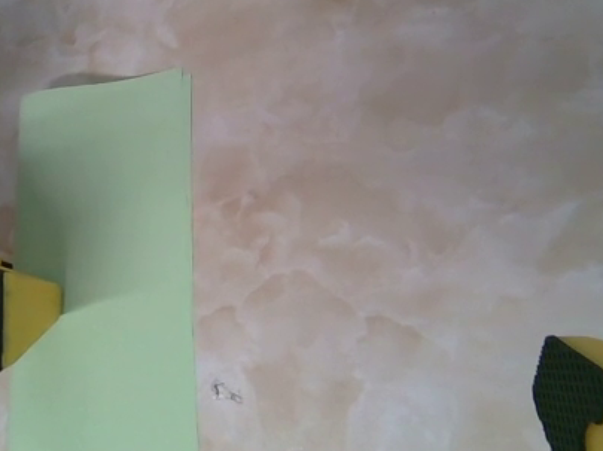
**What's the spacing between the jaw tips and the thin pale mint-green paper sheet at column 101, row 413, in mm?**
183 millimetres

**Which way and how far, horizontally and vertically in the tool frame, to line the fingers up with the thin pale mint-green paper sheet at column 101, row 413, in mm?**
64 millimetres to the left, 137 millimetres down

